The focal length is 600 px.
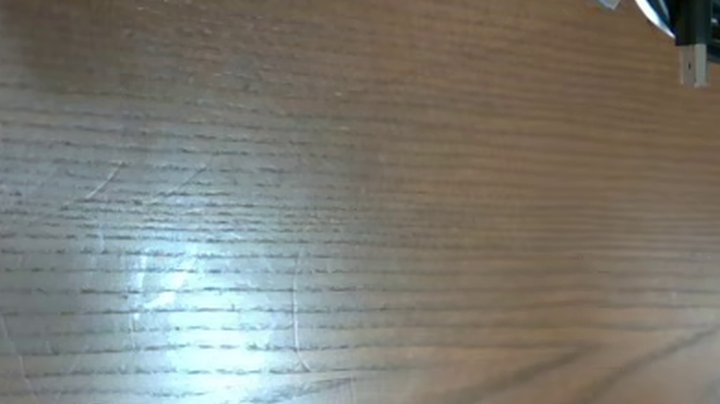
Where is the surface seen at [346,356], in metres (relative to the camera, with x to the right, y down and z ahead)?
(-0.005, 0.058, 0.225)

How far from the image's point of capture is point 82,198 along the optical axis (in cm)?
17.5

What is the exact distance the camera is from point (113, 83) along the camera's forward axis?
0.544 feet

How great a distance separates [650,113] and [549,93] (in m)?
0.05

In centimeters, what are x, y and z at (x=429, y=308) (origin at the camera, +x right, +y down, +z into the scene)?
(2.7, 4.1, 22.9)

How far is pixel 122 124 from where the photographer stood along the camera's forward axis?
0.558 ft

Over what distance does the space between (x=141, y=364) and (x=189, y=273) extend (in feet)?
0.12

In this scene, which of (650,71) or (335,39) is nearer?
(335,39)

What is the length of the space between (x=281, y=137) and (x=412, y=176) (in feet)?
0.15

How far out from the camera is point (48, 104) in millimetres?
163

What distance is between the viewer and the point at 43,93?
16.2 cm

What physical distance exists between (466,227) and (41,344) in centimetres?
14.2

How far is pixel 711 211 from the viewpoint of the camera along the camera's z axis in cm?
25.8

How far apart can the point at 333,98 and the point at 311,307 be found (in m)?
0.07

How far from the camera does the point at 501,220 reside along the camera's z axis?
0.732ft

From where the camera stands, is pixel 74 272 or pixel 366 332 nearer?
pixel 74 272

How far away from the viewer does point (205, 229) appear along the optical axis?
18.9 centimetres

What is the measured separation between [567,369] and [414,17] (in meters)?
0.18

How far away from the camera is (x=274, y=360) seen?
216 mm

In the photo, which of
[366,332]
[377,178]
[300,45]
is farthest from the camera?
[366,332]

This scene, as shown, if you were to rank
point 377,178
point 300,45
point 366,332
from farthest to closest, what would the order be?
point 366,332 > point 377,178 > point 300,45

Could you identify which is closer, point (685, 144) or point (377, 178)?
point (377, 178)

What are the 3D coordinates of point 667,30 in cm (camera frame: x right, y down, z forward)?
(10.5, -5.9, 19.8)
